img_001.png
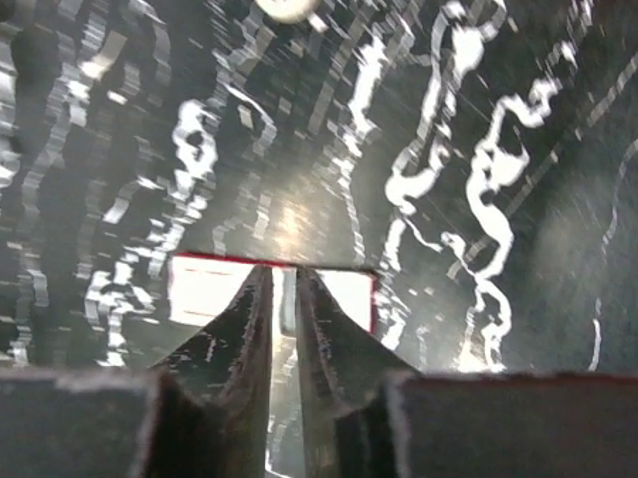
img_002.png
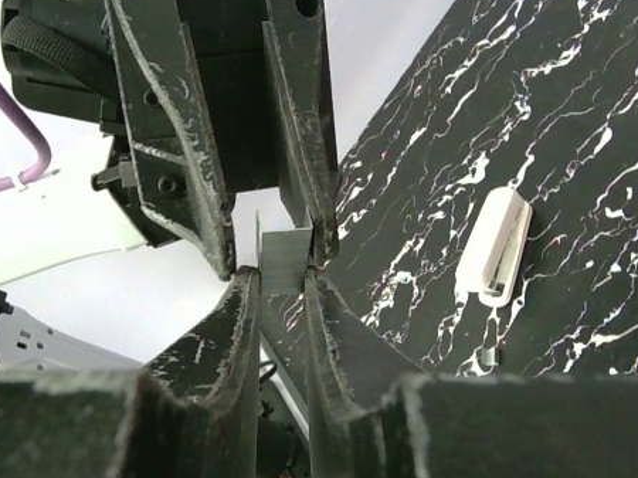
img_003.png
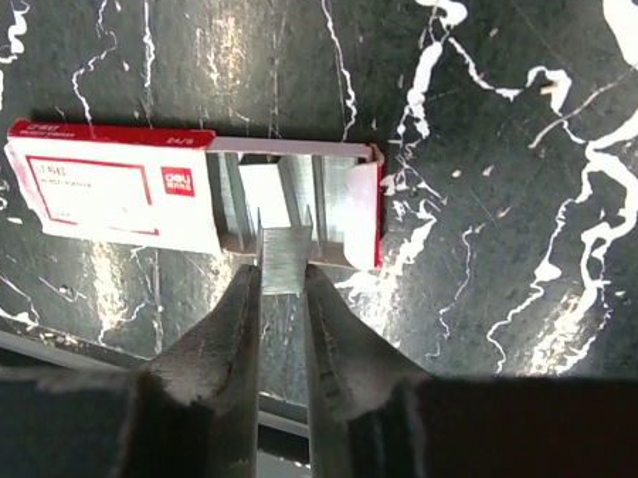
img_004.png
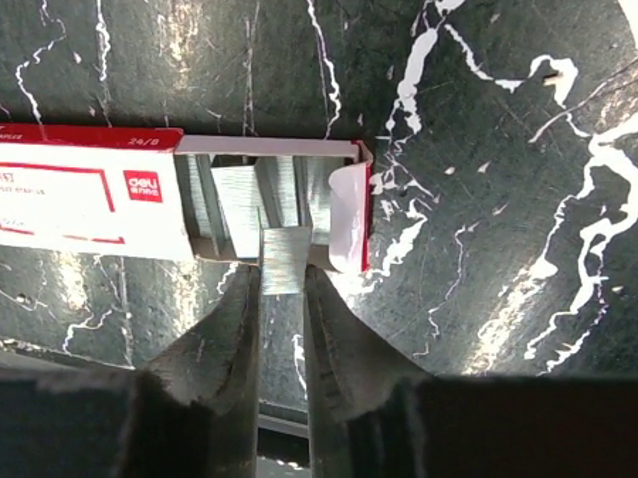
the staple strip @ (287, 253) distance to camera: 5.8 inches
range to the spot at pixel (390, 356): 3.5 inches
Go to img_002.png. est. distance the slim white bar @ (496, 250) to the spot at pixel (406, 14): 18.2 inches
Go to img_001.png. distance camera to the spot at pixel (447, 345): 11.5 inches
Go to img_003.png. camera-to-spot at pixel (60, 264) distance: 8.6 inches
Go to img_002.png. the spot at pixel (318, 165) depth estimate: 5.8 inches
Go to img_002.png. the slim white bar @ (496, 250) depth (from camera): 19.3 inches
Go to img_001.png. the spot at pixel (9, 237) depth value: 14.9 inches
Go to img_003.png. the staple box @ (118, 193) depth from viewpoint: 6.8 inches
